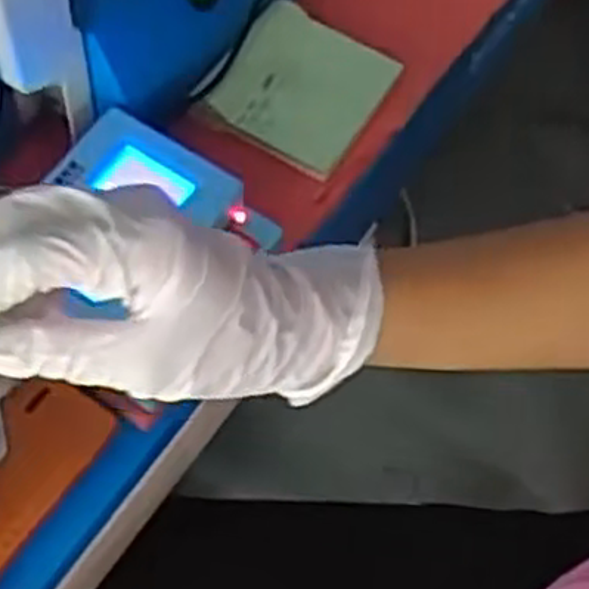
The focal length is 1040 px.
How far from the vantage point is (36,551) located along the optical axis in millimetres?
429

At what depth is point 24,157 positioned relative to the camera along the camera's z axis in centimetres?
53.8

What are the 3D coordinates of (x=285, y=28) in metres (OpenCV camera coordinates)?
(-0.006, -0.132, 0.546)

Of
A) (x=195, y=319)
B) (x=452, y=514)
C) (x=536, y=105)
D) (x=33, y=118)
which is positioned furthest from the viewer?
(x=536, y=105)

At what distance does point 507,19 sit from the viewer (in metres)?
0.61

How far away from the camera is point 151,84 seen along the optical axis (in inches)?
19.72

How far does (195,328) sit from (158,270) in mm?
24

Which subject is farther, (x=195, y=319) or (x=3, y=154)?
(x=3, y=154)

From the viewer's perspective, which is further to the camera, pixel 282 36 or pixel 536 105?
pixel 536 105

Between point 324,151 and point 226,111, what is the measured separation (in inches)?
2.05

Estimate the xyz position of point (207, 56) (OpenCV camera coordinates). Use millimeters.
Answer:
(-43, -112, 513)

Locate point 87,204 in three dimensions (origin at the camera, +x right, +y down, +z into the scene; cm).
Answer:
(-6.3, -2.7, 31.4)

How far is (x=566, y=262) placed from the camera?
1.346 feet

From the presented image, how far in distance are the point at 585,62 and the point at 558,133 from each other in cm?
10.4

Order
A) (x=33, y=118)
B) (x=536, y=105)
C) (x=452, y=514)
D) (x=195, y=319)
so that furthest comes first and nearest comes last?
1. (x=536, y=105)
2. (x=452, y=514)
3. (x=33, y=118)
4. (x=195, y=319)

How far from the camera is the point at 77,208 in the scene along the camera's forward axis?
1.032 feet

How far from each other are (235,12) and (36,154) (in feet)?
0.40

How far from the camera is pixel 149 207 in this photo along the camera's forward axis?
33.4cm

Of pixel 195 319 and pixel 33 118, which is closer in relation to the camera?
pixel 195 319

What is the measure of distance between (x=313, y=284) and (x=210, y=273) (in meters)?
0.05

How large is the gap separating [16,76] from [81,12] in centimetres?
4.8

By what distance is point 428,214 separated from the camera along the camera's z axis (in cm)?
142.4

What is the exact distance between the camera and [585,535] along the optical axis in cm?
57.9
